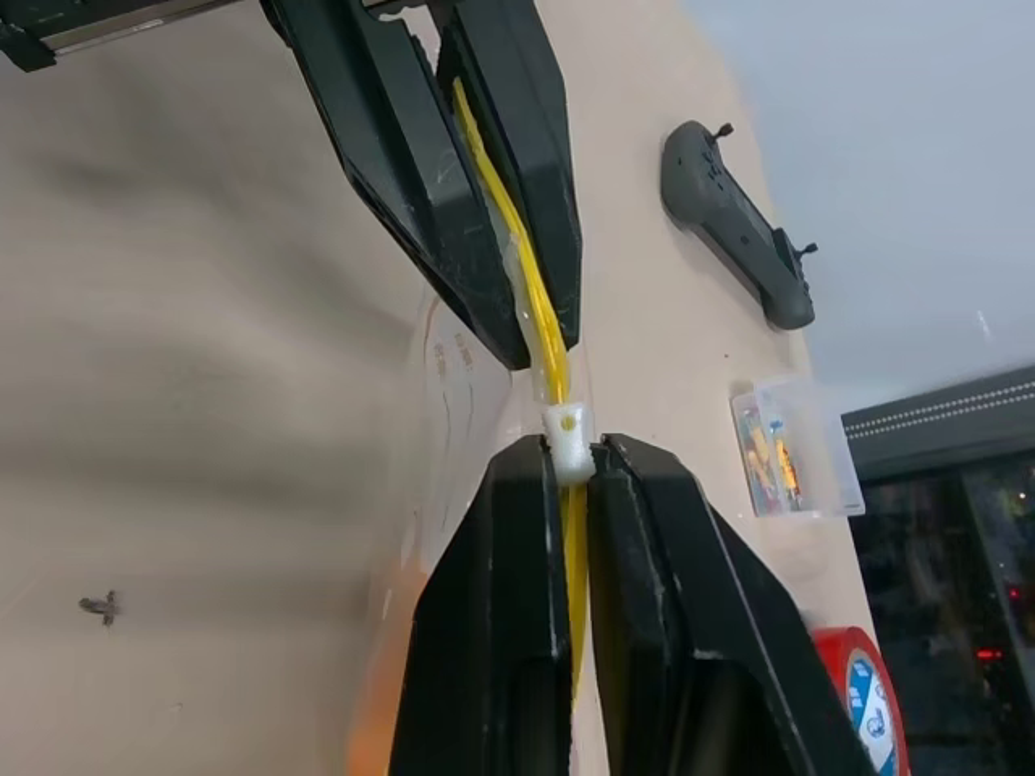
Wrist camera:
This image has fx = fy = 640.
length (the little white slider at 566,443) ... 1 cm
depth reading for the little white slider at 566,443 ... 9 cm
